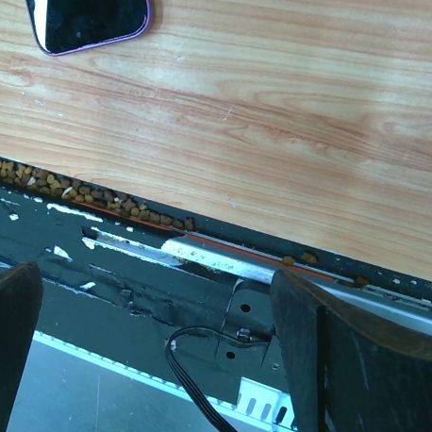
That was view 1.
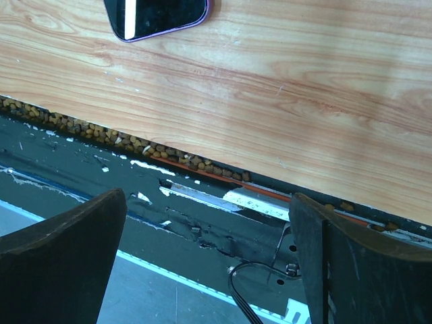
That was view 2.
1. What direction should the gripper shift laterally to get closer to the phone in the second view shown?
Left
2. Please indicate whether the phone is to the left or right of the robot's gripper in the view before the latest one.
Left
